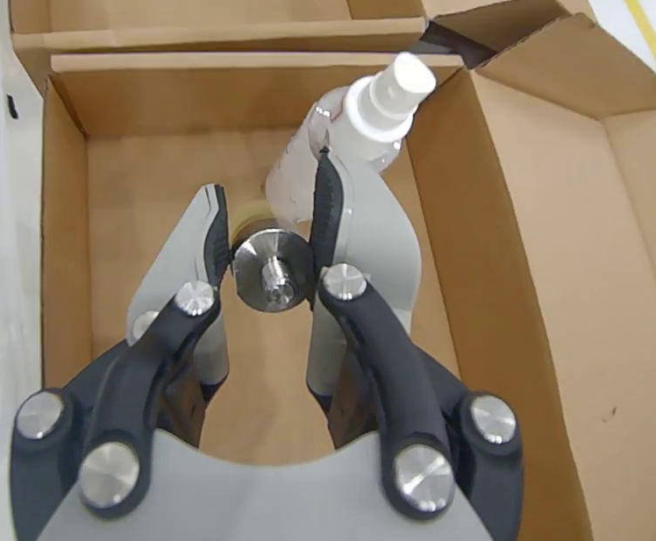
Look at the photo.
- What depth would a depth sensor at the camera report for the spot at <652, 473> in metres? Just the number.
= 0.273
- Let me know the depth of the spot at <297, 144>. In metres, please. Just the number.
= 0.183
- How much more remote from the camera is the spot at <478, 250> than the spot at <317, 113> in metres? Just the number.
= 0.085
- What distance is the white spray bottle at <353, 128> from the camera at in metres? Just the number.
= 0.144
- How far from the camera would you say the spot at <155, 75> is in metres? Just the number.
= 0.176
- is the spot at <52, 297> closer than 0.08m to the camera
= no
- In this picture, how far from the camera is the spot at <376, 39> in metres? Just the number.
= 0.214
